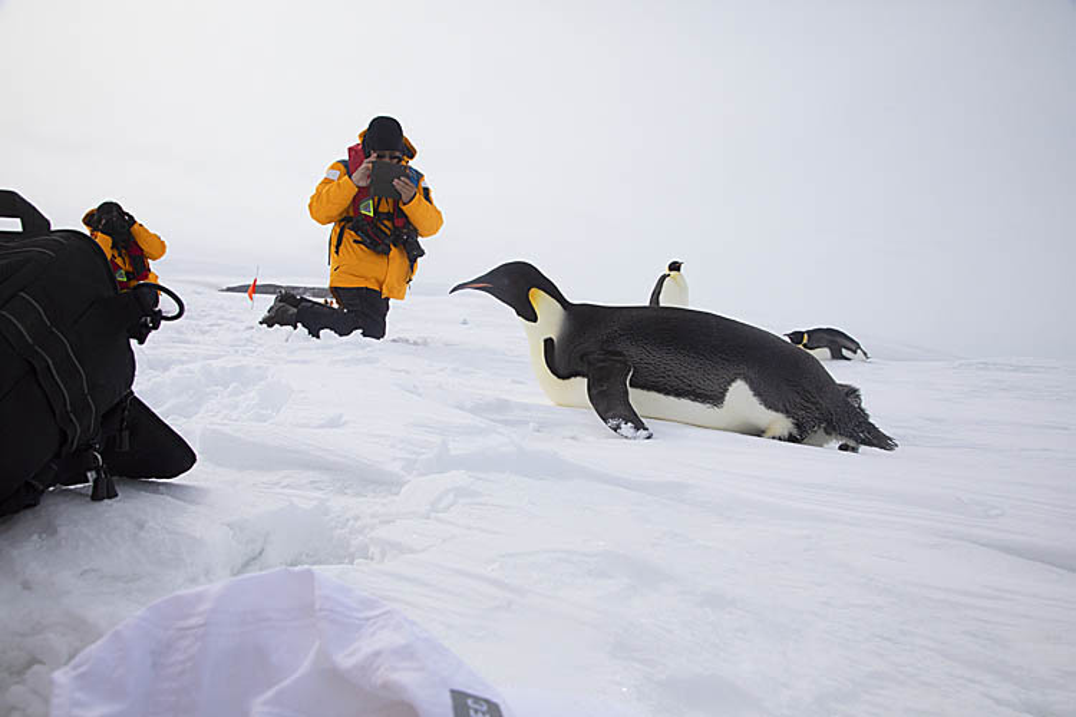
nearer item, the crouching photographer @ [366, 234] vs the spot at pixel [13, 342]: The spot at pixel [13, 342].
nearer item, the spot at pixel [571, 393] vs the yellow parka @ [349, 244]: The spot at pixel [571, 393].
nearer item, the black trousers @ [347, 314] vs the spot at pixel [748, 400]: The spot at pixel [748, 400].
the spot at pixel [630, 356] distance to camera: 2.57 m.
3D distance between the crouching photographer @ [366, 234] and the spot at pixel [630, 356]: 2.15 m.
